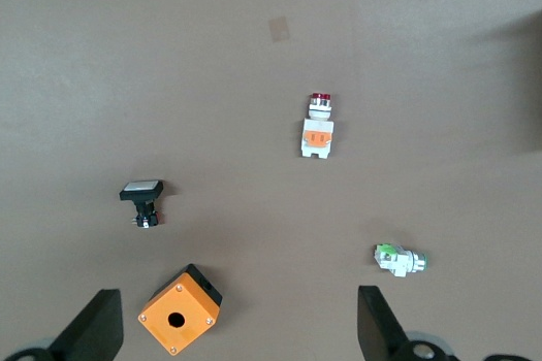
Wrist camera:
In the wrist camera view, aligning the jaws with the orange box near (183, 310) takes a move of 9.7 cm left and 17.7 cm down.
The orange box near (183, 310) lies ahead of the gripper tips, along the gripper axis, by 32.7 cm.
